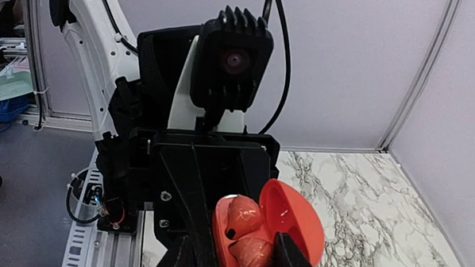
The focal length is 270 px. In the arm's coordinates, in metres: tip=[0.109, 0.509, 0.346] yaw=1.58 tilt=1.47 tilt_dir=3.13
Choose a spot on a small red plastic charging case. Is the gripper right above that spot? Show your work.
Small red plastic charging case: at (287, 213)
Where the gripper would land: (230, 254)
Error right in the image ≈ 0.019 m
Error up in the image ≈ 0.010 m
Image right, in the arm's axes = (cos(yaw), sin(yaw)) = (cos(1.58), sin(1.58)) = (-0.009, 1.000)
Image up, in the arm's axes = (-sin(yaw), cos(yaw)) = (-1.000, -0.009)
Move = error right × image right + error up × image up = 0.019 × (-0.009, 1.000) + 0.010 × (-1.000, -0.009) = (-0.010, 0.019) m
Target = tip + move = (0.109, 0.509) + (-0.010, 0.019) = (0.099, 0.528) m
Distance to move = √((-0.010)² + 0.019²) = 0.021 m
Lined up (within 0.02 m)? 0.021 ≥ 0.02, so no
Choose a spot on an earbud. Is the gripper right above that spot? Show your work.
Earbud: at (245, 218)
Where the gripper would land: (230, 254)
Error right in the image ≈ 0.005 m
Error up in the image ≈ 0.013 m
Image right, in the arm's axes = (cos(yaw), sin(yaw)) = (cos(1.58), sin(1.58)) = (-0.009, 1.000)
Image up, in the arm's axes = (-sin(yaw), cos(yaw)) = (-1.000, -0.009)
Move = error right × image right + error up × image up = 0.005 × (-0.009, 1.000) + 0.013 × (-1.000, -0.009) = (-0.013, 0.005) m
Target = tip + move = (0.109, 0.509) + (-0.013, 0.005) = (0.096, 0.514) m
Distance to move = √((-0.013)² + 0.005²) = 0.014 m
Lined up (within 0.02 m)? 0.014 < 0.02, so yes
